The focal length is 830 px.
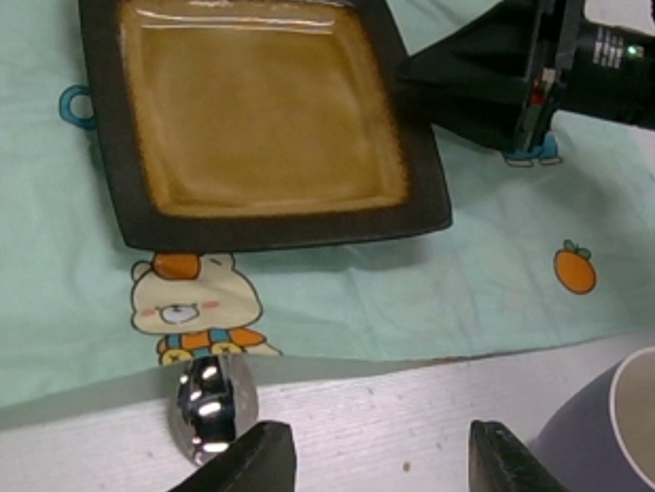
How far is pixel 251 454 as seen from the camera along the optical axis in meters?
0.120

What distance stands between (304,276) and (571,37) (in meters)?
0.211

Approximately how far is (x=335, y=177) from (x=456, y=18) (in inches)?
7.62

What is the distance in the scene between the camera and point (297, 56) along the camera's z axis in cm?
55.5

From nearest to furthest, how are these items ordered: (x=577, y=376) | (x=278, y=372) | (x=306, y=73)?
(x=278, y=372)
(x=577, y=376)
(x=306, y=73)

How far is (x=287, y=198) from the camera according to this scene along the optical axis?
1.633ft

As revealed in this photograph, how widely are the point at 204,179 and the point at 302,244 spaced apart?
0.069 meters

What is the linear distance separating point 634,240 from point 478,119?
15.3 cm

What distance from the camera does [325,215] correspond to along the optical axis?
48.8cm

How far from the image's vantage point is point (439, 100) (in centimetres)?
53.4

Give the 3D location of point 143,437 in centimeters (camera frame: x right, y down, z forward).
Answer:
(-9.0, 9.4, 40.8)

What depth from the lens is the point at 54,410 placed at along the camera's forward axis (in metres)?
0.401

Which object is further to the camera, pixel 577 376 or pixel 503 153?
pixel 503 153

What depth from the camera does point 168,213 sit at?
45.5cm

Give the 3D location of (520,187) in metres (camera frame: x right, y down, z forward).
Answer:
(0.133, -0.040, 0.570)

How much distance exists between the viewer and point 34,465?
0.386 meters

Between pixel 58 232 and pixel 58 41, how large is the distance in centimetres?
12.6

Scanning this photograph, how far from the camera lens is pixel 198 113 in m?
0.509

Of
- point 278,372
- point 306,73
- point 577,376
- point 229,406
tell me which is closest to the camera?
point 229,406

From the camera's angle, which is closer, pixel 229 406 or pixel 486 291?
pixel 229 406

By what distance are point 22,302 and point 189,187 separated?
0.111 meters

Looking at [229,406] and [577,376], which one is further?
[577,376]

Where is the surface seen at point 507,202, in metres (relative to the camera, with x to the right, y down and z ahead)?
(0.122, -0.029, 0.560)
